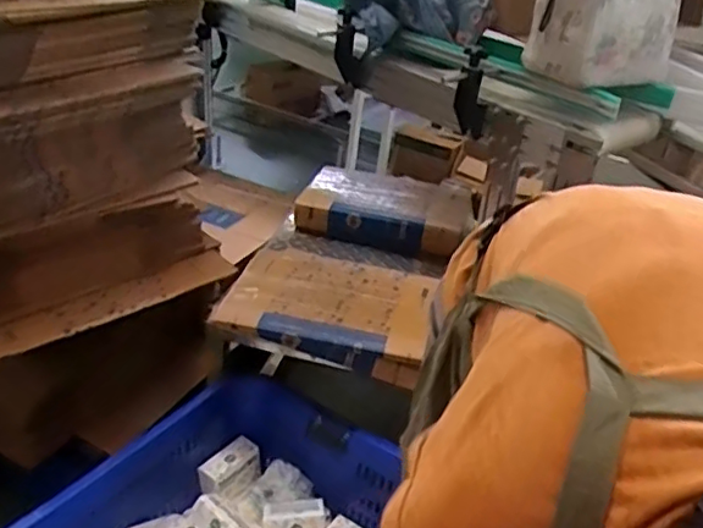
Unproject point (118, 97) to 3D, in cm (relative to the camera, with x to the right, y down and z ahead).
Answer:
(-42.0, -30.1, 122.8)

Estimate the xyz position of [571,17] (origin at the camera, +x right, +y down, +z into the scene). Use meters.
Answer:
(0.372, -0.415, 1.148)

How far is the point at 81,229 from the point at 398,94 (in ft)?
2.626

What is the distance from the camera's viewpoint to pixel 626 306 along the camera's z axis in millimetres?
523

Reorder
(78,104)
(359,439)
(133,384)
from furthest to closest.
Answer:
(133,384)
(359,439)
(78,104)

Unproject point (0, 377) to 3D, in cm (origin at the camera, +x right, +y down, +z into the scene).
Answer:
(-68.4, 22.0, 132.5)

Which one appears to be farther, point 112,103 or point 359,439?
point 359,439

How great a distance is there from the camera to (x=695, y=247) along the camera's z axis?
1.834ft

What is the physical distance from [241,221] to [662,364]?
1.870m

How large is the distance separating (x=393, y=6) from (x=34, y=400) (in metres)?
1.138

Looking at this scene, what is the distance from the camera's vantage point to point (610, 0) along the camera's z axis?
1.139 metres

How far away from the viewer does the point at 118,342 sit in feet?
4.888

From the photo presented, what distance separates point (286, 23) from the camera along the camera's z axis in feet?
5.806

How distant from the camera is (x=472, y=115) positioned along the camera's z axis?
1.341 meters

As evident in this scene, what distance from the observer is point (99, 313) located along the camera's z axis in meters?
1.343

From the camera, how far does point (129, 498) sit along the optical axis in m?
1.293

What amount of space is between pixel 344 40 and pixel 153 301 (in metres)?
0.713

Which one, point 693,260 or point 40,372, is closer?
point 693,260

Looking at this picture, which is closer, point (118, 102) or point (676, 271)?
point (676, 271)

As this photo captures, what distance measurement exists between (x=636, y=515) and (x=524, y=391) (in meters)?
0.116

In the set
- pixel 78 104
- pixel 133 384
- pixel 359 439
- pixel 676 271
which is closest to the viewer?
pixel 676 271

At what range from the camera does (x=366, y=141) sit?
9.656ft

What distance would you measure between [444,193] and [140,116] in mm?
854
